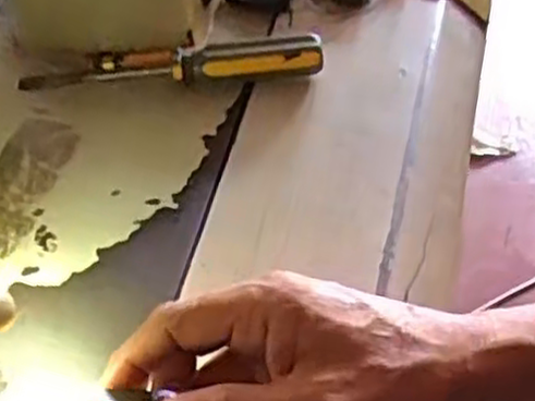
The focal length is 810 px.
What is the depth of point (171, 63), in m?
0.44
